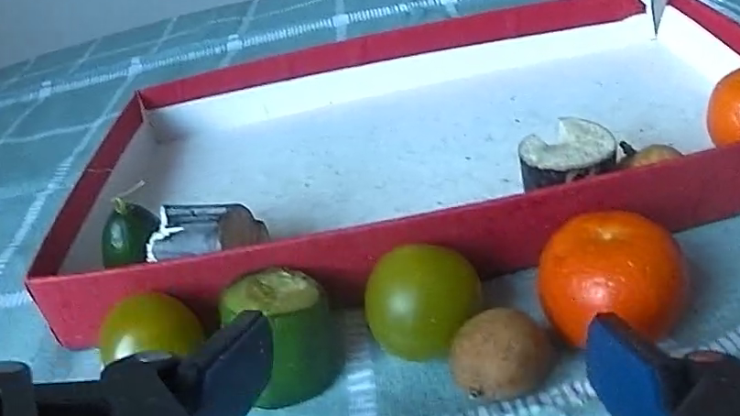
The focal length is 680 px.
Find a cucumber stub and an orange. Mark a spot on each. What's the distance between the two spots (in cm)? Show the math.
Cucumber stub: at (290, 298), depth ≈ 19.1 cm
Orange: at (611, 261), depth ≈ 17.7 cm
Offset in the image plane ≈ 8.9 cm
Depth offset = 19.1 − 17.7 = 1.4 cm
Total distance = √(offset in the image plane² + depth offset²) = √(8.9² + 1.4²) = 9.0 cm
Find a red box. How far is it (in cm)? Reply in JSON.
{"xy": [382, 141], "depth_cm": 32.5}
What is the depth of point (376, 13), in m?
0.535
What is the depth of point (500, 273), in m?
0.221
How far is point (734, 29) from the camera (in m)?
0.312
